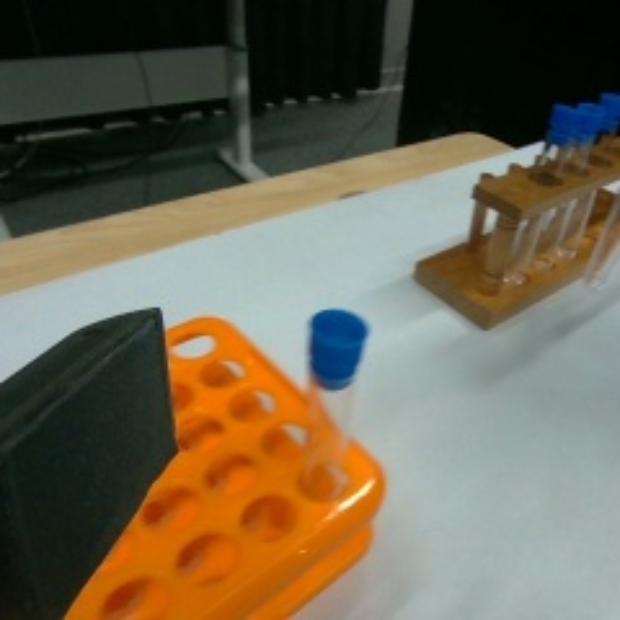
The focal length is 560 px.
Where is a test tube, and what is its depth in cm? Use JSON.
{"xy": [339, 329], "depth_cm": 15.4}
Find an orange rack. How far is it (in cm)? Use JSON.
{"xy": [231, 548], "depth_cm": 17.3}
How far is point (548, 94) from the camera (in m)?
1.160
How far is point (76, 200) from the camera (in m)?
1.622
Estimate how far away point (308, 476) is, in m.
0.185
